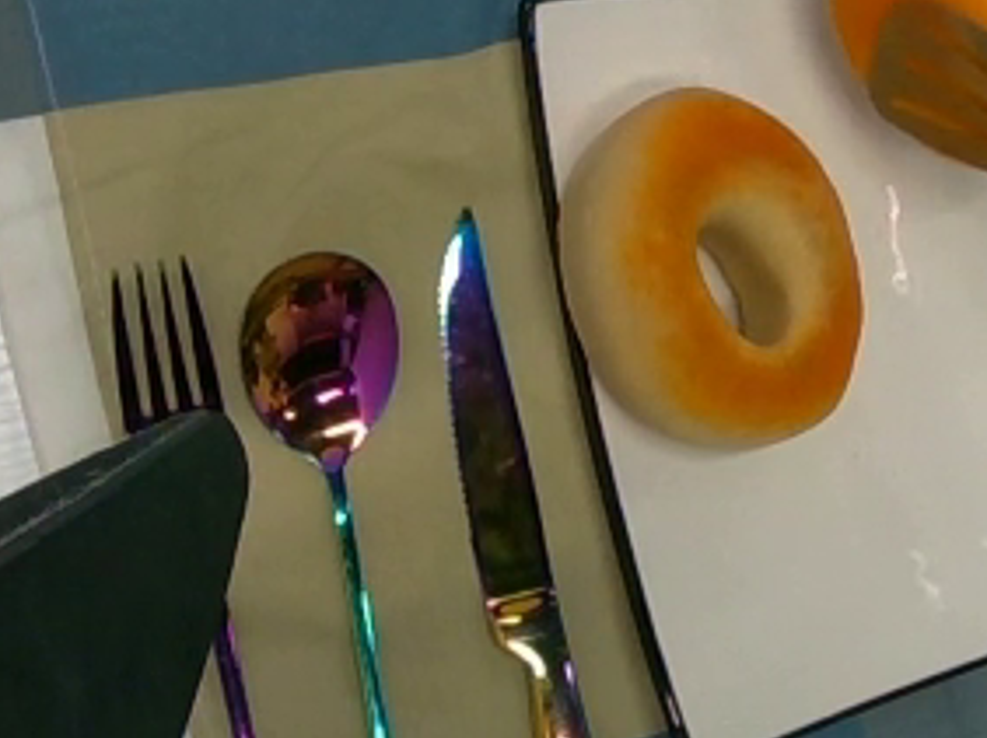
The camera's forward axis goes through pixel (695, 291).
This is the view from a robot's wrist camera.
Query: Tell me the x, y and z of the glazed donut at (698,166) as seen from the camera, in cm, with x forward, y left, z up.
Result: 35.1, 0.0, 3.2
